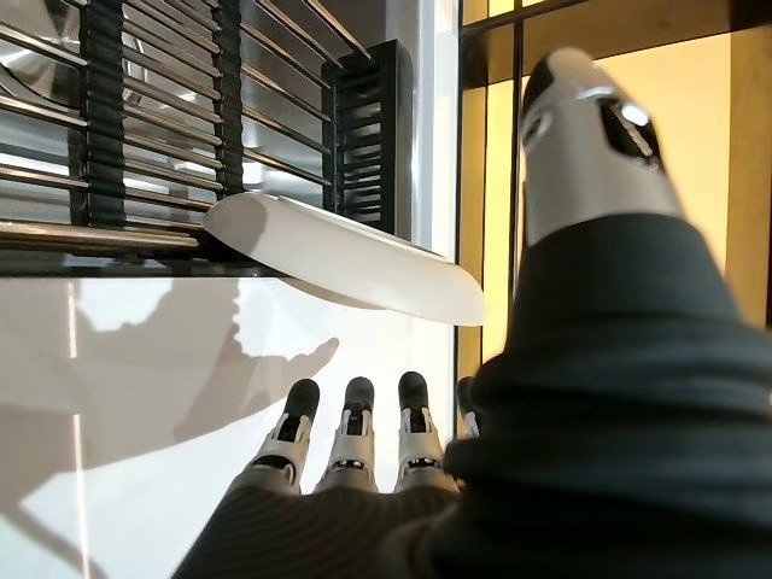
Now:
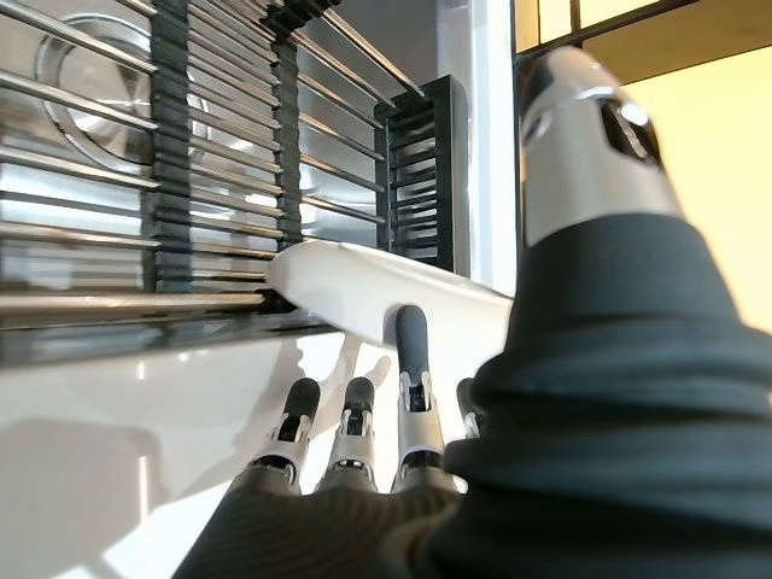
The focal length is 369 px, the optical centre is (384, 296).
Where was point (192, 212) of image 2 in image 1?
[125, 156]
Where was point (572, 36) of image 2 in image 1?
[516, 13]
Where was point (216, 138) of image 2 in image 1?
[153, 81]
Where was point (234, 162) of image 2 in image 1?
[171, 107]
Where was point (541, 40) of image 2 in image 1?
[489, 14]
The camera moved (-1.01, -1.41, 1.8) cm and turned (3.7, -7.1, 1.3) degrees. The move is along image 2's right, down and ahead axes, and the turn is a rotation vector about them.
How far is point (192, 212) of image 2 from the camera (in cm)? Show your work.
Same point in image 1: (125, 156)
Lens distortion: small
With the camera's turn undone = (125, 156) rotated by (-3.7, 7.1, -1.3) degrees = (190, 197)
Shift in y = 197 − 212 = -15 px
Pixels from centre = 197 − 296 = -99 px
Depth = (focal length × move down − pixels from centre × move ahead) ÷ shift = (369 × (-1.41) − (-99) × 1.8) ÷ (-15) = (-520.29 − (-178.2)) ÷ (-15) = -342.09 ÷ (-15) = 22.8 cm
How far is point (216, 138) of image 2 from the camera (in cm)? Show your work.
Same point in image 1: (153, 81)
Lens distortion: small
With the camera's turn undone = (153, 81) rotated by (-3.7, 7.1, -1.3) degrees = (215, 129)
Shift in y = 129 − 138 = -9 px, too small to triangulate
Depth ≈ 24.0 cm
